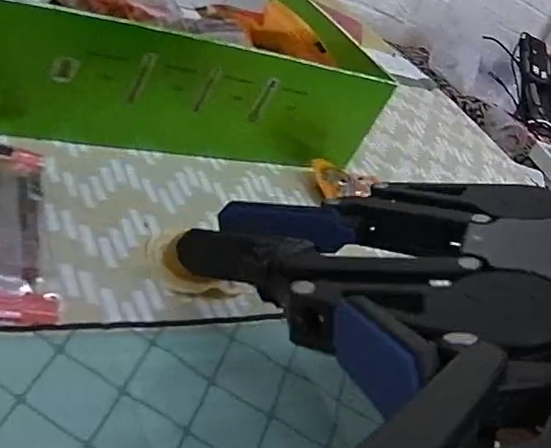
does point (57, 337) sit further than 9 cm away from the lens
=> Yes
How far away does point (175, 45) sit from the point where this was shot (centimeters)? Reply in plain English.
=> The depth of point (175, 45) is 27.7 cm.
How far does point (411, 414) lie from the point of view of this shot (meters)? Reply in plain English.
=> Looking through the camera, point (411, 414) is about 0.082 m away.
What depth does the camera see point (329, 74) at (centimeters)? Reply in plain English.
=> The camera is separated from point (329, 74) by 33.7 cm.
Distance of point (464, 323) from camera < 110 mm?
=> No
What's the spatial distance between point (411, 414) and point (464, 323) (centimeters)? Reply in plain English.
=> The estimated distance from point (464, 323) to point (411, 414) is 8.8 cm.
